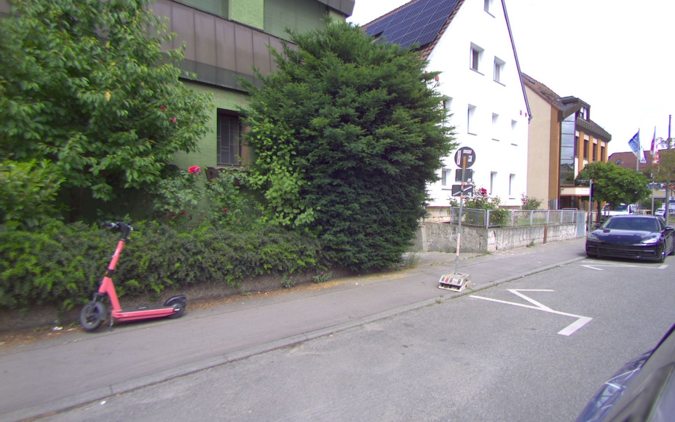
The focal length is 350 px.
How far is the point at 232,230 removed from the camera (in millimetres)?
6155

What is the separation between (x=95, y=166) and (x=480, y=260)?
30.1ft

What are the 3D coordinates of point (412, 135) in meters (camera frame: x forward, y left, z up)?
(6.69, -1.41, 1.38)

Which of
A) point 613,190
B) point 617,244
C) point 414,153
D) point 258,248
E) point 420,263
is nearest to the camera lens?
point 258,248

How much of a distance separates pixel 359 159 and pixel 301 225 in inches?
63.3

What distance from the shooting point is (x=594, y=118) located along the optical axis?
3217 cm

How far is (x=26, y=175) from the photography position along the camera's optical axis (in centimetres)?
444

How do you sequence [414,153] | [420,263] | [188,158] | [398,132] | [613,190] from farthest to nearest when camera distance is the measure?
1. [613,190]
2. [420,263]
3. [188,158]
4. [398,132]
5. [414,153]

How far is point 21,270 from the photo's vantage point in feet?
12.4

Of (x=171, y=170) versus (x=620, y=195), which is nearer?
(x=171, y=170)

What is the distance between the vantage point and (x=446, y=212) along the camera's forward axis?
14.8 metres

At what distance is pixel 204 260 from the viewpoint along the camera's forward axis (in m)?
5.16

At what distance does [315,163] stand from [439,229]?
771cm

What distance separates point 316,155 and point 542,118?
23.6 meters

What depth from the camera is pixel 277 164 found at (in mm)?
6398

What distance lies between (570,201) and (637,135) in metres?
22.7

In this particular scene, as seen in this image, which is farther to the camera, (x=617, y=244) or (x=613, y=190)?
(x=613, y=190)

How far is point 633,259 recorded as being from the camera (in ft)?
36.1

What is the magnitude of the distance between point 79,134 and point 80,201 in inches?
53.4

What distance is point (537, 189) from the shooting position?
80.8ft

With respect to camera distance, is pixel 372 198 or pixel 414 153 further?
pixel 372 198

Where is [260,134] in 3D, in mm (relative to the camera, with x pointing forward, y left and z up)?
(6180, 1356, 1289)

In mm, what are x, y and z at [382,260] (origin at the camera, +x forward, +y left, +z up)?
(7464, -943, -996)
